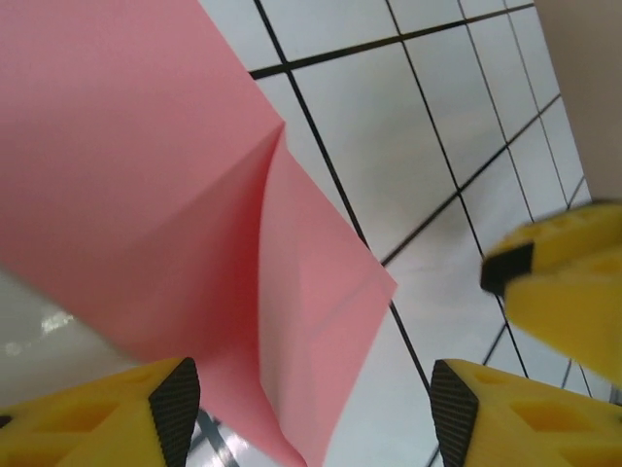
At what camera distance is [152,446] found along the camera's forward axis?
0.228 feet

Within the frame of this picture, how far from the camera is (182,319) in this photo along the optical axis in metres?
0.121

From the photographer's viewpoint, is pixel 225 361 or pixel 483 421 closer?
pixel 483 421

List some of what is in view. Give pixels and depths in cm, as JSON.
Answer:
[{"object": "paper", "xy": [311, 292], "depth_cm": 15.6}]

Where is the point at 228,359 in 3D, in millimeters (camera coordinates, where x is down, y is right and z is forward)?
(42, -27, 129)

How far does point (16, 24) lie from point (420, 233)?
0.186m

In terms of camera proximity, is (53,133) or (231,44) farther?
(231,44)

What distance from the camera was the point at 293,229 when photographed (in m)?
0.154

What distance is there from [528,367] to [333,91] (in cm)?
24.5

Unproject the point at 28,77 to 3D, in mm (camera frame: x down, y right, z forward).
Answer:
(-42, -75, 102)

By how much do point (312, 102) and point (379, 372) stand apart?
126 millimetres

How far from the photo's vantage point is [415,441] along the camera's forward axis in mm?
187

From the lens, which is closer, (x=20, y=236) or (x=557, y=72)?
(x=20, y=236)

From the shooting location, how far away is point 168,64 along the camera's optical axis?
0.422 ft

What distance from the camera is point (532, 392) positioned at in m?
0.071

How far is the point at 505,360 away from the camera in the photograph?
25.9 cm

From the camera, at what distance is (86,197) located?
10.7cm

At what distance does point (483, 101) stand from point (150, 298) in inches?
10.93
